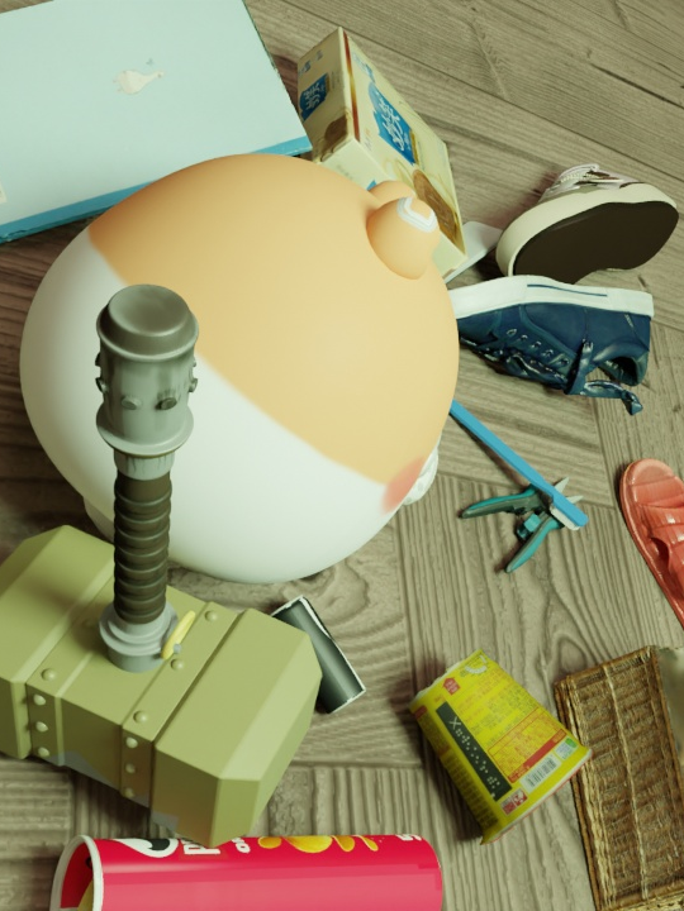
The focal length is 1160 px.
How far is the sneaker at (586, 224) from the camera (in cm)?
119.3
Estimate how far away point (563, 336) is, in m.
1.018
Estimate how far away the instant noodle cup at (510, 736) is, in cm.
83.7
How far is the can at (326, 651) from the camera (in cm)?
80.7
